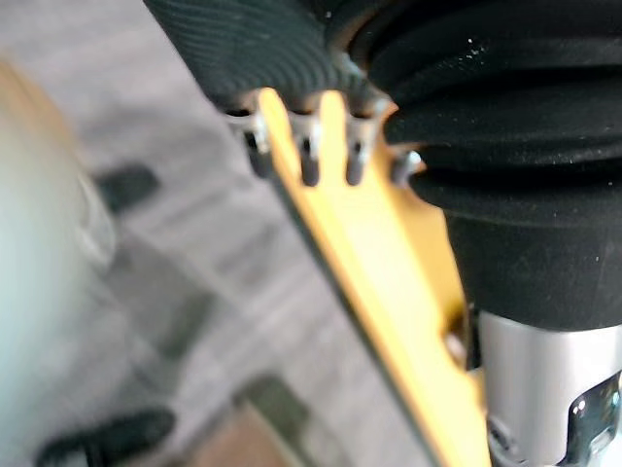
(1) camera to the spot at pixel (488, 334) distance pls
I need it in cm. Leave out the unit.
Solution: 7.2
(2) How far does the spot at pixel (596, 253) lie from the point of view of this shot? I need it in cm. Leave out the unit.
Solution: 5.2
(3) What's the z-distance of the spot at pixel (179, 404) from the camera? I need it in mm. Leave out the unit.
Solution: 552
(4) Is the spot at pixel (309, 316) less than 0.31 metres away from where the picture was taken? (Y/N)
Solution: N
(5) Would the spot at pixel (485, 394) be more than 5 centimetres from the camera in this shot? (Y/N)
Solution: Y
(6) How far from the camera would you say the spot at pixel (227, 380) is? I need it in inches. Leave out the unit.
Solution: 23.7
